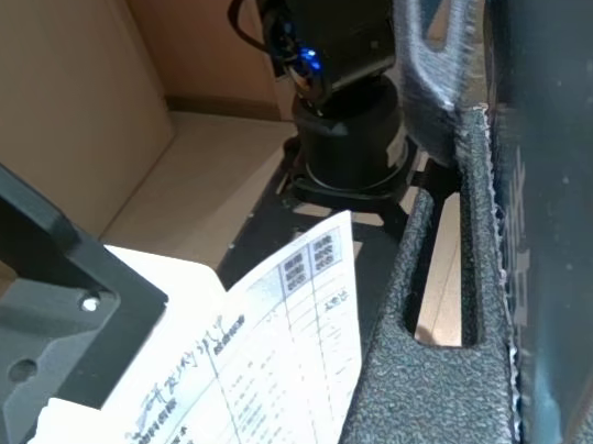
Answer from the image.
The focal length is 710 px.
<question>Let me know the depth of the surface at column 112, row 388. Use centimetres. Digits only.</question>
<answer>23.5</answer>
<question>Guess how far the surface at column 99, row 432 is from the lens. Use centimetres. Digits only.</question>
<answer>23.1</answer>
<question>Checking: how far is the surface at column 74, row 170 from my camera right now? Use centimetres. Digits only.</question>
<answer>136.0</answer>
